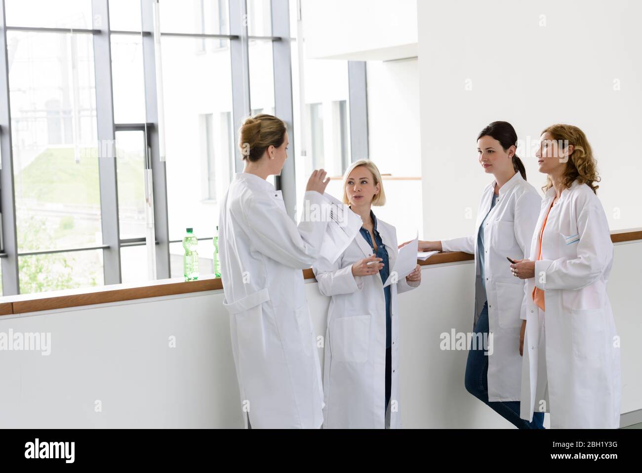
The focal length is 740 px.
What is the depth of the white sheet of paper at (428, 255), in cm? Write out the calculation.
Endpoints: (417, 253), (439, 252)
True size ≈ 9.8 cm
Apparent size = sqrt((439 - 417)^2 + (253 - 252)^2) = 22 px
Depth = focal length * true size / apparent size = 740 * 9.8 / 22 = 329.6 cm
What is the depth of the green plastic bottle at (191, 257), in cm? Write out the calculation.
Endpoints: (189, 227), (191, 280)
True size ≈ 21.0 cm
Apparent size = sqrt((191 - 189)^2 + (280 - 227)^2) = 53 px
Depth = focal length * true size / apparent size = 740 * 21.0 / 53 = 293.2 cm
